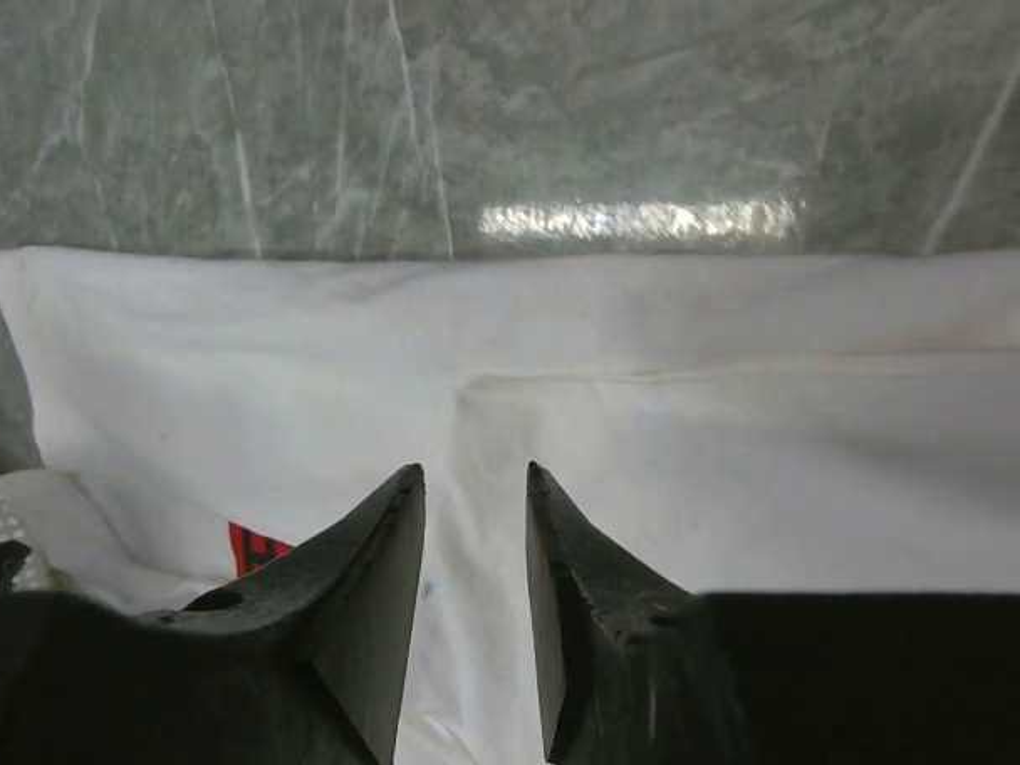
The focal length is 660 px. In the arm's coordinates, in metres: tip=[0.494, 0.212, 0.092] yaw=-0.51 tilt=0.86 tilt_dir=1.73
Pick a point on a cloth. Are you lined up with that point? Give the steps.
Cloth: pixel (772, 423)
Going straight down, the gripper lands at: (618, 413)
Offset right in the picture ≈ 0.045 m
Offset up in the picture ≈ 0.005 m
Picture right, in the arm's axes = (cos(yaw), sin(yaw)) = (cos(-0.51), sin(-0.51)) = (0.873, -0.488)
Picture up, in the arm's axes = (-sin(yaw), cos(yaw)) = (0.488, 0.873)
Move = offset right × picture right + offset up × picture up = 0.045 × (0.873, -0.488) + 0.005 × (0.488, 0.873) = (0.042, -0.018) m
Target = tip + move = (0.494, 0.212) + (0.042, -0.018) = (0.536, 0.194) m
Length of the move = √(0.042² + (-0.018)²) = 0.046 m
Lined up (within 0.02 m)? 0.046 ≥ 0.02, so no
